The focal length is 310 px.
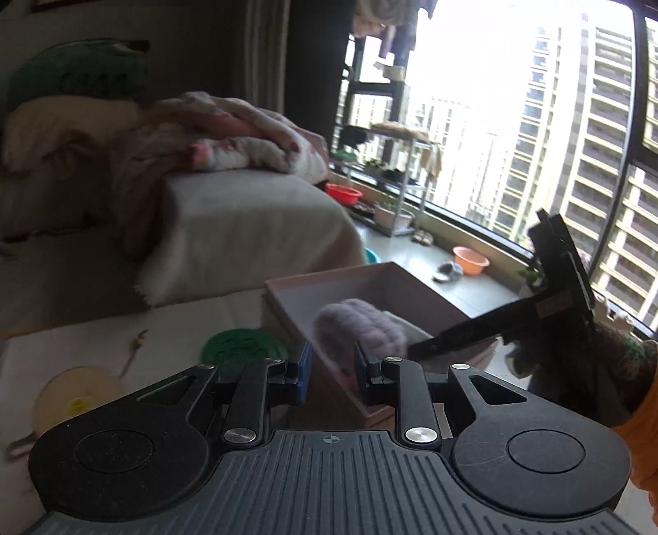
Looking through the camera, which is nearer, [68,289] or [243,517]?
[243,517]

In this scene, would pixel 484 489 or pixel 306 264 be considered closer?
pixel 484 489

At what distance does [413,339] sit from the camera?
0.278m

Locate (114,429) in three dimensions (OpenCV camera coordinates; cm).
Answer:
(-5.0, 3.7, 5.2)

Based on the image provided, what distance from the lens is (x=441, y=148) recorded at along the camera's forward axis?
7.452ft

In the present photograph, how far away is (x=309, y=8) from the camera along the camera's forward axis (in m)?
0.672

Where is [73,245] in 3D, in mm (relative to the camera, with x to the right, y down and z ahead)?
(-621, -64, 550)

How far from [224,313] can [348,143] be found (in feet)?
7.989

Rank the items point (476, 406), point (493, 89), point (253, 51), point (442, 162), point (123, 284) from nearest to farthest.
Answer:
1. point (476, 406)
2. point (123, 284)
3. point (253, 51)
4. point (493, 89)
5. point (442, 162)

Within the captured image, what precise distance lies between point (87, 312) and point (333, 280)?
1.355ft

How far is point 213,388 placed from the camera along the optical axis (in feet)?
0.276

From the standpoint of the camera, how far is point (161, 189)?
47.3 centimetres

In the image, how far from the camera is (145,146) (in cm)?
48.4

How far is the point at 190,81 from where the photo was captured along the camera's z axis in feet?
2.703

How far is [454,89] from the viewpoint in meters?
2.036

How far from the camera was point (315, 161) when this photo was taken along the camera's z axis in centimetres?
60.7

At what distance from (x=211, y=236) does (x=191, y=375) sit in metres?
0.289

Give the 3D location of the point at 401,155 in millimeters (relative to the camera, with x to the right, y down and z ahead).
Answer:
(587, -968, 2386)

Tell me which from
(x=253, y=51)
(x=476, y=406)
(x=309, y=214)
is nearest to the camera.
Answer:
(x=476, y=406)

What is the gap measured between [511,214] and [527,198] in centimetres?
18.2

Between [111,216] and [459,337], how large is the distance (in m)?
0.711

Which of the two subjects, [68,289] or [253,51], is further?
[253,51]

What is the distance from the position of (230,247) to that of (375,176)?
6.833ft
